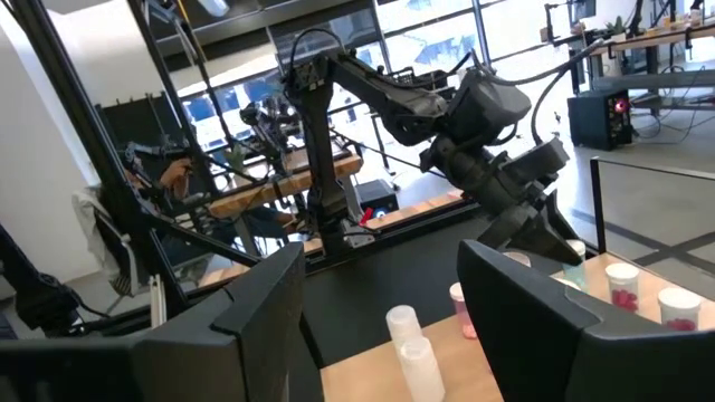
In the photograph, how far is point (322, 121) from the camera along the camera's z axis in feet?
2.165

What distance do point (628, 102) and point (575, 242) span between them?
2.926m

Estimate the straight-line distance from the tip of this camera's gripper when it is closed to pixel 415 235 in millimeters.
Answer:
693

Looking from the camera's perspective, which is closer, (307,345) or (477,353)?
(477,353)

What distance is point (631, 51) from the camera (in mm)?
2765

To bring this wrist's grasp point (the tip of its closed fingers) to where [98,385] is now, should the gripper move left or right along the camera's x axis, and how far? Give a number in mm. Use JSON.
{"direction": "left", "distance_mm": 36}

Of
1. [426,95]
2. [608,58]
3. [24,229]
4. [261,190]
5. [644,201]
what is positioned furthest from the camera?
[24,229]

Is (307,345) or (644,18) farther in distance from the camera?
(644,18)

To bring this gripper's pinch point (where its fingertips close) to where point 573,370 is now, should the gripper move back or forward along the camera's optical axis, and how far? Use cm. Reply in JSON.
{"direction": "back", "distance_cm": 4.9}

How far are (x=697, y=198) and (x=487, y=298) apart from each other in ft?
8.775

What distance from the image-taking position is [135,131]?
3.420m

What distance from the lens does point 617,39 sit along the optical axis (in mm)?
2700

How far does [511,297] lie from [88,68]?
4220 millimetres

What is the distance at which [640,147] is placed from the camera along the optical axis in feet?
8.611

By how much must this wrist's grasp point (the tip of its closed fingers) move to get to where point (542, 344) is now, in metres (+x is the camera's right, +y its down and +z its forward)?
(0.024, 0.008, -0.041)

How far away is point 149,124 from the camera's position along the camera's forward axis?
3428 mm

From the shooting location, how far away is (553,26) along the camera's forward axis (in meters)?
3.380

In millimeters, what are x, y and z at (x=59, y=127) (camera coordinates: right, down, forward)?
(-2650, -662, 3258)

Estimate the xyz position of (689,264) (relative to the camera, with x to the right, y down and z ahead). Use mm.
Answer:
(1460, 273, 1582)

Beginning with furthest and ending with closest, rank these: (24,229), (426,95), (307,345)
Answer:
(24,229) → (307,345) → (426,95)

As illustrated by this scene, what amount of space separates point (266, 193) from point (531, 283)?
1686mm

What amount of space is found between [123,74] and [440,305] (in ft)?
12.564

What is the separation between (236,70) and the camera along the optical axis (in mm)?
3589

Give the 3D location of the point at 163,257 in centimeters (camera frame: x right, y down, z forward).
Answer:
(-39.2, 11.5, 74.9)

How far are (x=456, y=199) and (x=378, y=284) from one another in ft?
1.080

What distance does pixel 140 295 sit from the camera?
2.725 feet

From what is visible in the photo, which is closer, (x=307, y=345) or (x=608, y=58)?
(x=307, y=345)
